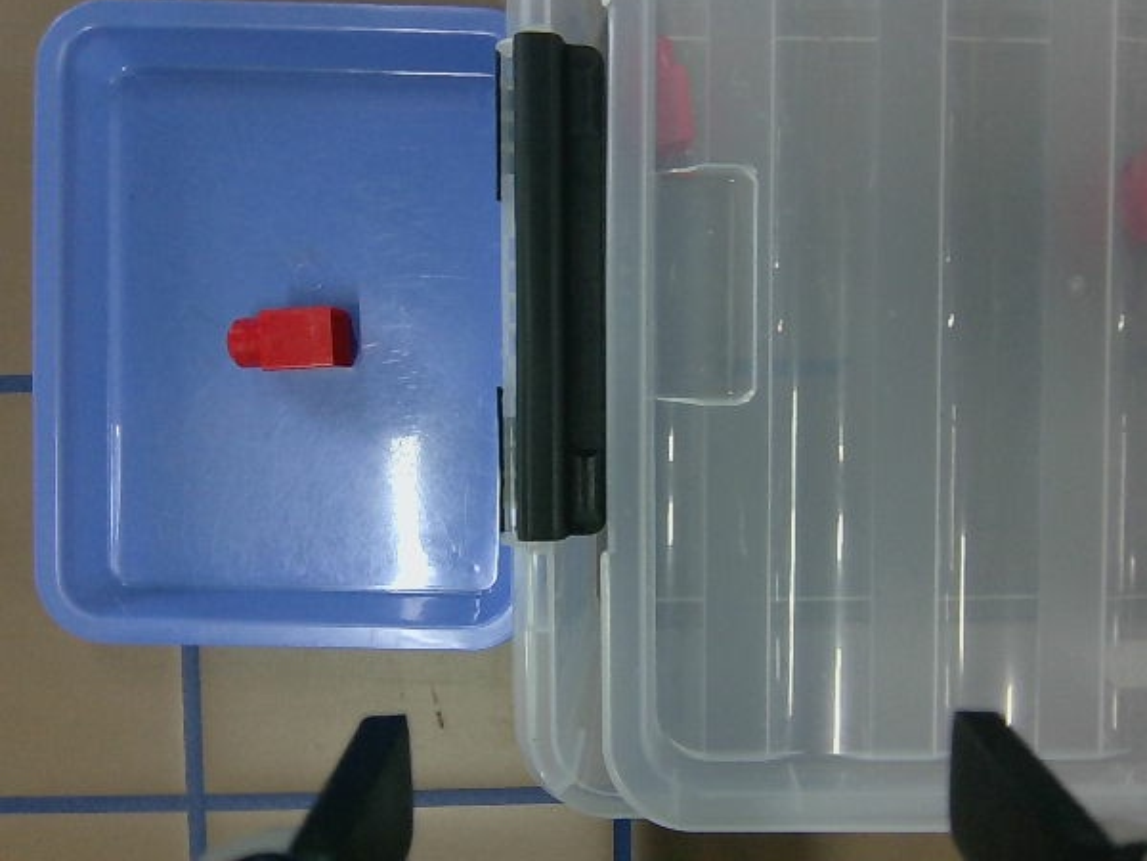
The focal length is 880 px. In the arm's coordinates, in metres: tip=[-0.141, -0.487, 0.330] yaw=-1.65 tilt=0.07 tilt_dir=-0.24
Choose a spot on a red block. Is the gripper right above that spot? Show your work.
Red block: pixel (293, 339)
Going straight down, the gripper lands at: (633, 489)
Offset right in the image ≈ -0.175 m
Offset up in the image ≈ 0.083 m
Image right, in the arm's axes = (cos(yaw), sin(yaw)) = (cos(-1.65), sin(-1.65)) = (-0.079, -0.997)
Image up, in the arm's axes = (-sin(yaw), cos(yaw)) = (0.997, -0.079)
Move = offset right · image right + offset up · image up = -0.175 · (-0.079, -0.997) + 0.083 · (0.997, -0.079) = (0.097, 0.168) m
Target = tip + move = (-0.141, -0.487) + (0.097, 0.168) = (-0.044, -0.319) m
Length of the move = √(0.097² + 0.168²) = 0.194 m
Lined up (within 0.02 m)? 0.194 ≥ 0.02, so no
